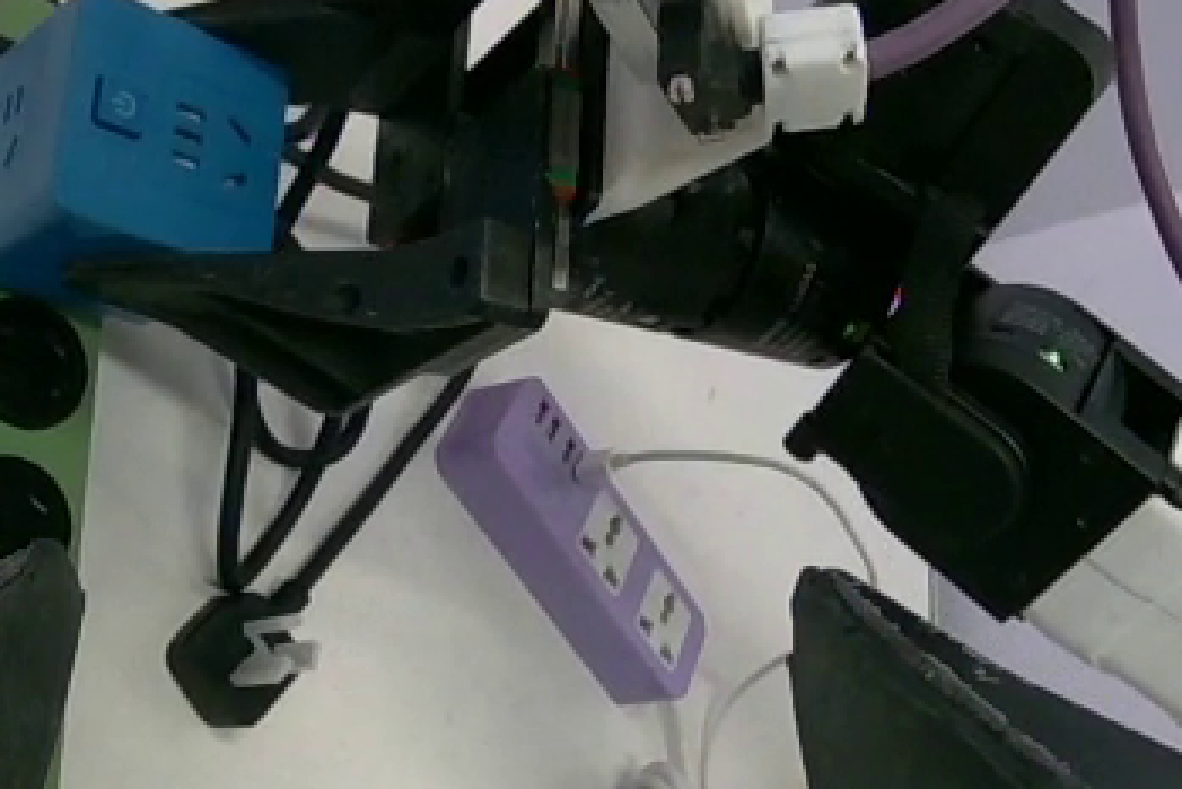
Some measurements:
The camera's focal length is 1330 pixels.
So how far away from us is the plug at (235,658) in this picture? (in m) about 0.407 m
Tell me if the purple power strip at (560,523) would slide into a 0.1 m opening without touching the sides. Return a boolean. true
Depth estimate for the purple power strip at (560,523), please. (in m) about 0.532 m
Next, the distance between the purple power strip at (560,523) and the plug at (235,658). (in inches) about 6.6 in
